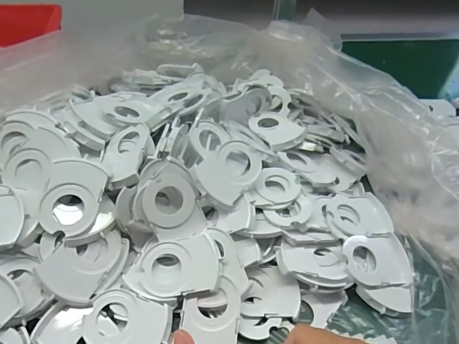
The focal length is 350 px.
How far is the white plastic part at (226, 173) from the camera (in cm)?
38.8
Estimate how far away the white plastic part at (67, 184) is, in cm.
34.7
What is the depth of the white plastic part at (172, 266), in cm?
35.1
